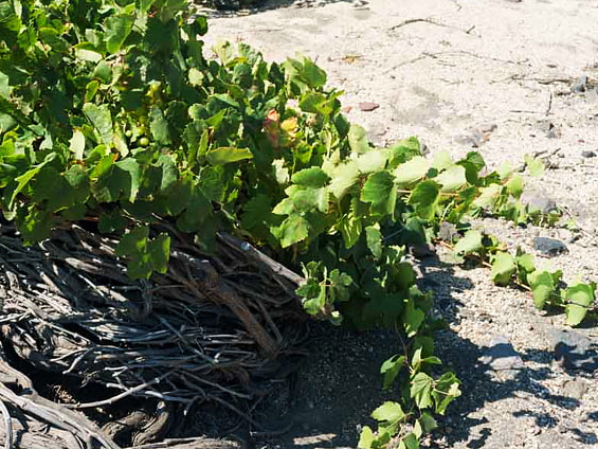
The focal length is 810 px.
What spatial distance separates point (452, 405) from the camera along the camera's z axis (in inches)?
79.8

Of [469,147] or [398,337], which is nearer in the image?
[398,337]

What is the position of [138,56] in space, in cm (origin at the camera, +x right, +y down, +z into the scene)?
(-33, -35, 164)

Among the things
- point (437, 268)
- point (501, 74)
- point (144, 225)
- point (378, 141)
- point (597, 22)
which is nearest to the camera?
point (144, 225)

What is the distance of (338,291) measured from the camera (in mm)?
1818

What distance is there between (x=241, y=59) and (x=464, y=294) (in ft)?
3.08

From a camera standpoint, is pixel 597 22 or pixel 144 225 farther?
pixel 597 22

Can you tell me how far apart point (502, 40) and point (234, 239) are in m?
3.24

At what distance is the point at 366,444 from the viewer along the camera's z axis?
1.81 meters

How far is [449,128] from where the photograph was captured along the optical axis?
11.6 ft

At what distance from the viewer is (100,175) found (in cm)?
146

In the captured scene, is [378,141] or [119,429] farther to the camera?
[378,141]

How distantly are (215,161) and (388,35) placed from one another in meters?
3.15

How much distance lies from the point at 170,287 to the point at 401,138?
188 centimetres

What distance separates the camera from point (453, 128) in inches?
139

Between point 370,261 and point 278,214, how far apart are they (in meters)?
0.38

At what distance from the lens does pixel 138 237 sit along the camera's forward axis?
1.53 m

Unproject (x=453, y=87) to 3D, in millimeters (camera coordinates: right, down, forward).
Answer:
(717, -649, 3916)

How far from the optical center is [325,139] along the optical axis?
1929 millimetres

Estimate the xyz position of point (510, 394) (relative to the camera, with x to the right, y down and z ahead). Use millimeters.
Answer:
(496, 401, 2054)

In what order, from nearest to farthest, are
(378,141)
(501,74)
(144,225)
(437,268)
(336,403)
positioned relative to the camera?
(144,225) < (336,403) < (437,268) < (378,141) < (501,74)

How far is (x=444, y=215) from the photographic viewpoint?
2.21 metres

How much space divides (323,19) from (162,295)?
3257 millimetres
